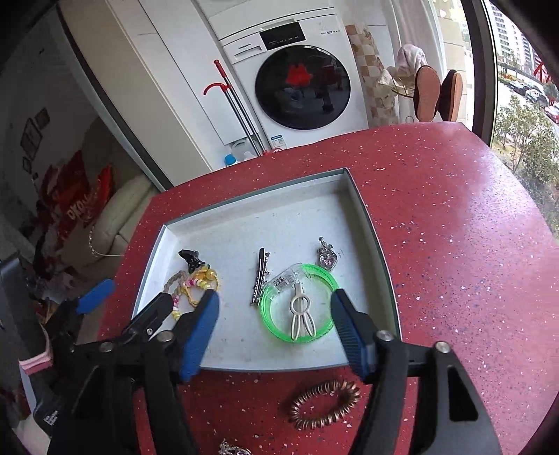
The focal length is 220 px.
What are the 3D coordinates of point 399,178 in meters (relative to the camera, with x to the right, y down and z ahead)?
(0.171, -0.082, 0.250)

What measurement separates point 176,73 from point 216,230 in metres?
1.08

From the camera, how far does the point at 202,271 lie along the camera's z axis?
0.844ft

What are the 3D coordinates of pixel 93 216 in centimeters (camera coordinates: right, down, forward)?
(-122.3, -15.3, 107.2)

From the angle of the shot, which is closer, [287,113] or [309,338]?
[309,338]

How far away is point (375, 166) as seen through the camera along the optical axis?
279 mm

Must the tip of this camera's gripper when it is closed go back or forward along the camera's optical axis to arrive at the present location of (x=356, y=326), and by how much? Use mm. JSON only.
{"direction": "back", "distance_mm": 49}

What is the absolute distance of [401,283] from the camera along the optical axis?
0.18 meters

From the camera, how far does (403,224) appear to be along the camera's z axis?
0.21 metres

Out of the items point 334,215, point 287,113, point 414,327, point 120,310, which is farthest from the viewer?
point 287,113

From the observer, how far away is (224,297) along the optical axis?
0.23m

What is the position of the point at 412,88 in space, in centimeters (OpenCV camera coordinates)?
(57.7, -62.6, 58.4)

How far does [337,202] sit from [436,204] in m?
0.13

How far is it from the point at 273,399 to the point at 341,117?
49.91 inches

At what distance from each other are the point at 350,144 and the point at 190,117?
2.973ft

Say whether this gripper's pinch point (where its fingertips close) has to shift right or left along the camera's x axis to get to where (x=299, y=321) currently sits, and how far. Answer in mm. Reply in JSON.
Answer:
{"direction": "right", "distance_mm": 21}

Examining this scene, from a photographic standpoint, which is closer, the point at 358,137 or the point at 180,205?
the point at 358,137

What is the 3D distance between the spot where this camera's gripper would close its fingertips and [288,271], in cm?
7.9

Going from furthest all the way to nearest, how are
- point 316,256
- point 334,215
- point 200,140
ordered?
point 200,140 → point 334,215 → point 316,256

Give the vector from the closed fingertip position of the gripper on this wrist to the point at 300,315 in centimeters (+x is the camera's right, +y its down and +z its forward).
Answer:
(2.2, 3.0, 4.9)

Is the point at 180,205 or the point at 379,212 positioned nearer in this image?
the point at 379,212

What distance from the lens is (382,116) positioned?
3.310 ft

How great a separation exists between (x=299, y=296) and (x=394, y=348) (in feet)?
0.43

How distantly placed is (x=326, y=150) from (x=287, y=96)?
845 mm

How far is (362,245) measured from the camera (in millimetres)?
210

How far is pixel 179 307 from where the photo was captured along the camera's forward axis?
24.7 centimetres

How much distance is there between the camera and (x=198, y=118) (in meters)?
0.98
